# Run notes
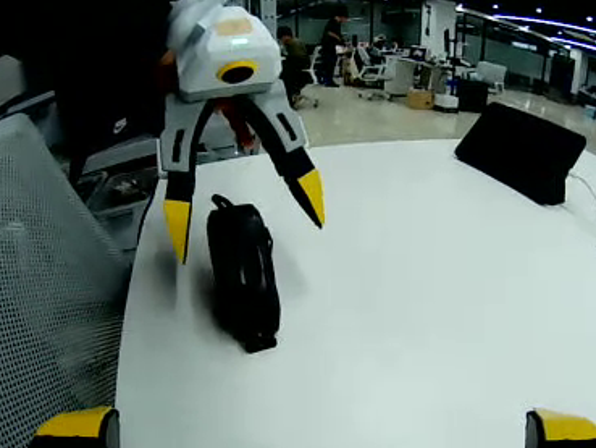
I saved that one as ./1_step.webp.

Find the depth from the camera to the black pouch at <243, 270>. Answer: 23.6 cm
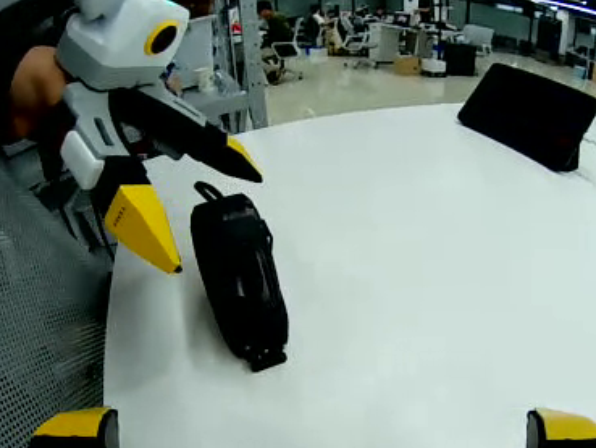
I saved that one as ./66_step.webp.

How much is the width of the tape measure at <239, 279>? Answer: 4.4 cm
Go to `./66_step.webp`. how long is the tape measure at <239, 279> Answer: 11.1 cm
